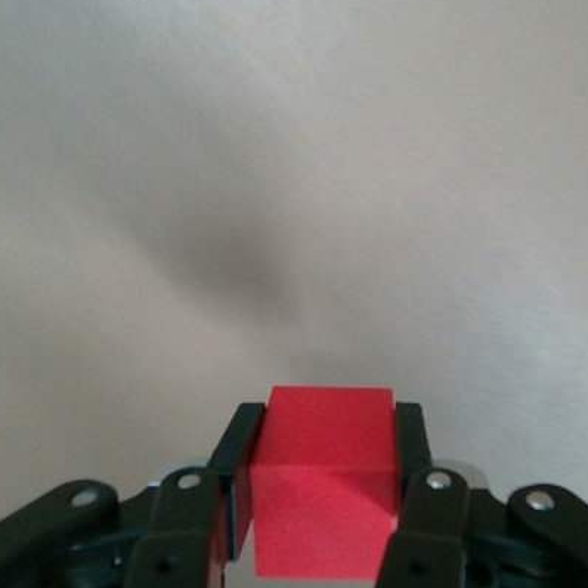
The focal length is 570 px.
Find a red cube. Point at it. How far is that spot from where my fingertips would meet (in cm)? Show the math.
Where the fingertips would meet: at (328, 460), depth ~ 16.4 cm
Red cube: at (325, 497), depth ~ 13.1 cm
Forward = object depth - fingertip depth = 13.1 - 16.4 = -3.3 cm
Right of the fingertips ~ 0.1 cm
Down from the fingertips ~ -0.4 cm
Straight-line distance = sqrt(forward**2 + right**2 + down**2) = sqrt((-3.3)**2 + 0.1**2 + (-0.4)**2) = 3.3 cm
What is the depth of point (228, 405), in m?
0.240
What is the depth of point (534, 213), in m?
0.229
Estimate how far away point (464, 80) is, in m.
0.216
